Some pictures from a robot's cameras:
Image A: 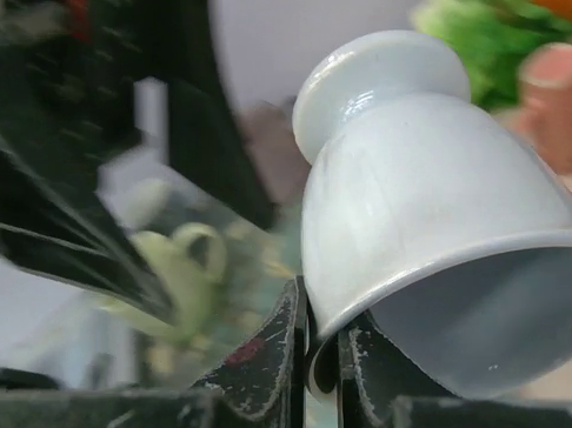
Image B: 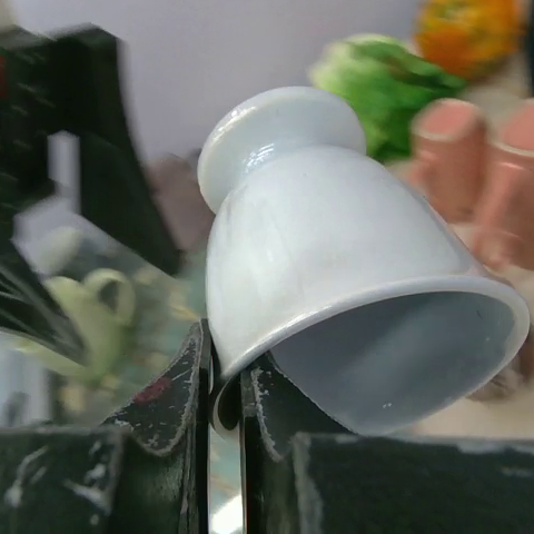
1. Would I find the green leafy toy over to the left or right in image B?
right
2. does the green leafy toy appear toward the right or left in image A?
right
